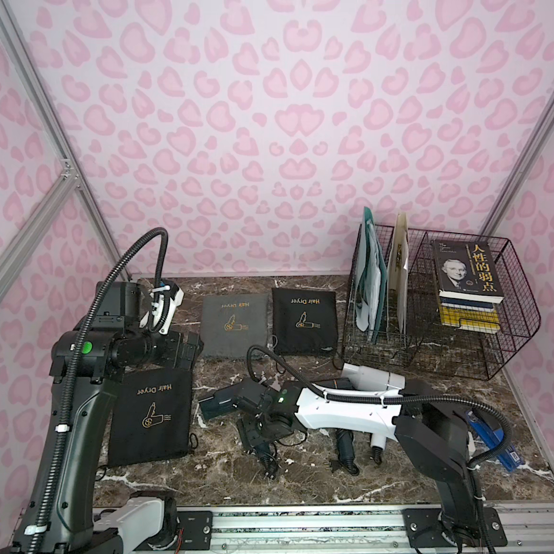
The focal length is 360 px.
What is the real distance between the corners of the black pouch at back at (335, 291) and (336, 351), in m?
0.236
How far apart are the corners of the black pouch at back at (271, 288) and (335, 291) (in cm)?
21.1
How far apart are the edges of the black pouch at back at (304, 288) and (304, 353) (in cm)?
22.9
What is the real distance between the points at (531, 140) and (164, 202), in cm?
100.0
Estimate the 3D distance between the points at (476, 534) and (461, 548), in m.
0.069
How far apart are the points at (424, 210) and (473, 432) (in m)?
0.639
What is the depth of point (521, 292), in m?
0.890
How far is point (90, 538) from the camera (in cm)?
39.8
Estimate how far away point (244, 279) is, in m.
1.237
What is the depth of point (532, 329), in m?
0.817
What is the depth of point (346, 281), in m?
1.232
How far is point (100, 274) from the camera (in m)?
1.142
